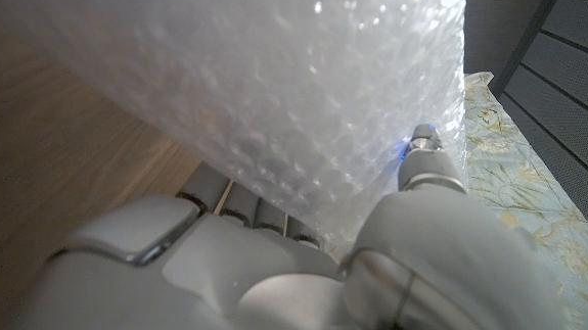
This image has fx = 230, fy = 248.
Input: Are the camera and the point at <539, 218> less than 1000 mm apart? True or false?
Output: True.
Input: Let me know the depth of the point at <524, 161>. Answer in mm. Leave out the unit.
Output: 720
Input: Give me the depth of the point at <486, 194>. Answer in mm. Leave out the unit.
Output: 640
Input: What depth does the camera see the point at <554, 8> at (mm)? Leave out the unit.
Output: 1655
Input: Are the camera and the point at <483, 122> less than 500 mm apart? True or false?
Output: False.
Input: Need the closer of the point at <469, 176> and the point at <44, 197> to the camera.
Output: point at <44, 197>
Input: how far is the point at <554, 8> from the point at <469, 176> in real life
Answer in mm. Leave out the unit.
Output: 1858
